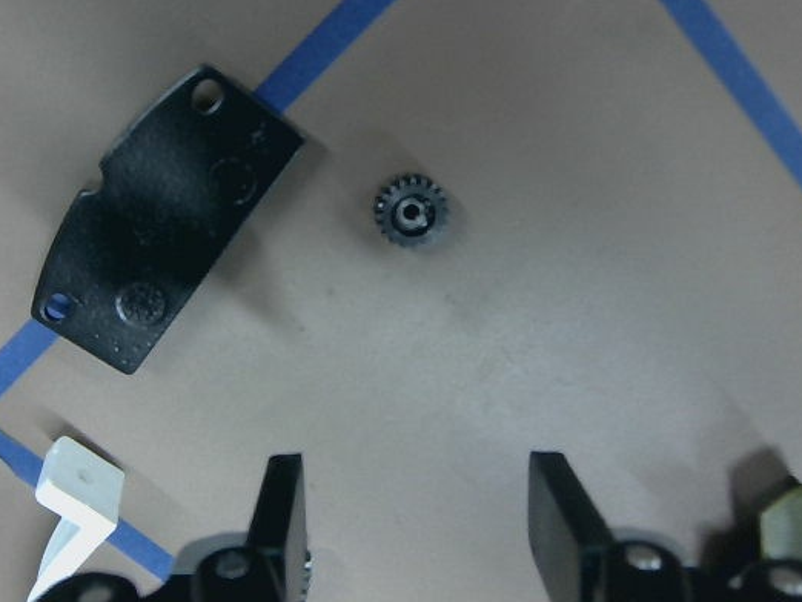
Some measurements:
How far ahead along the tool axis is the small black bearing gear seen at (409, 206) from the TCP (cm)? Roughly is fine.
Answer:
6 centimeters forward.
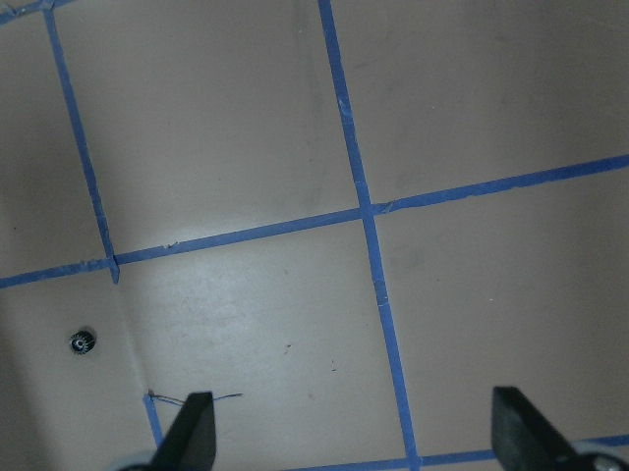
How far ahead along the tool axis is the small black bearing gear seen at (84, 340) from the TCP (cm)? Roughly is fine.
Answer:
28 centimeters forward.
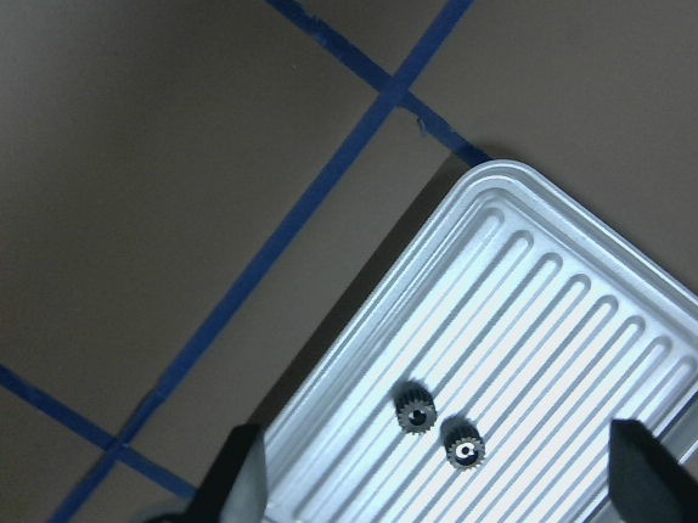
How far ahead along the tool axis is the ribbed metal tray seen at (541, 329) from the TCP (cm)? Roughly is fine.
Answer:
14 centimeters forward.
